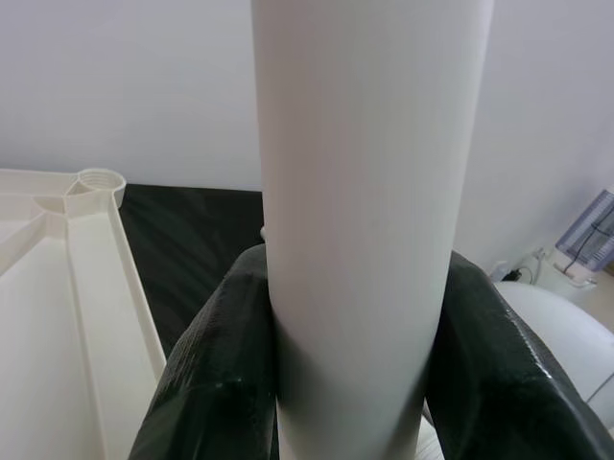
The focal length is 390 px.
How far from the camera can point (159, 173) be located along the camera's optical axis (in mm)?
551

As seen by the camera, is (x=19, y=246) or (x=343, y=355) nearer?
(x=343, y=355)

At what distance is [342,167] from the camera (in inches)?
2.15

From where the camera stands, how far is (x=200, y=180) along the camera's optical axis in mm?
597

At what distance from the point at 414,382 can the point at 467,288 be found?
19 mm

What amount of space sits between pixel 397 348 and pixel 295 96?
0.042 metres

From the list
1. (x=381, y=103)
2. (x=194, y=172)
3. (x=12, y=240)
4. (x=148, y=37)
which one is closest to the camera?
(x=381, y=103)

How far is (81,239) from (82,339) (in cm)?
12.5

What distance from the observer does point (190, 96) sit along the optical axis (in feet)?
1.682

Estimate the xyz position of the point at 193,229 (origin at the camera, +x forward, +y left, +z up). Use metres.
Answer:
(0.507, 0.156, 0.000)

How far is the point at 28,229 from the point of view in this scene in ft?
1.209

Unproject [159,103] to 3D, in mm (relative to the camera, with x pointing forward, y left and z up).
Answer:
(495, 196, 161)

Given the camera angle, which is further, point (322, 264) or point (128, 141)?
point (128, 141)

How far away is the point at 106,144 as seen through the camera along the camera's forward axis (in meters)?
0.483

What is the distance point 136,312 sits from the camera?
1.116 feet

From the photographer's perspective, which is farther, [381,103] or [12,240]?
[12,240]

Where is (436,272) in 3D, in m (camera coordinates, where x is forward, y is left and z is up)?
(0.061, -0.019, -0.007)

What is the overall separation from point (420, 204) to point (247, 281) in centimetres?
3.3

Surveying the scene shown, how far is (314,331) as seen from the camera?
2.45 inches

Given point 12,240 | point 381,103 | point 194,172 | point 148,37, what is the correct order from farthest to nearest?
point 194,172, point 148,37, point 12,240, point 381,103

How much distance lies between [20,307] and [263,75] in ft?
1.174

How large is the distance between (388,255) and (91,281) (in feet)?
1.199

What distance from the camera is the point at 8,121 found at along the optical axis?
1.351ft
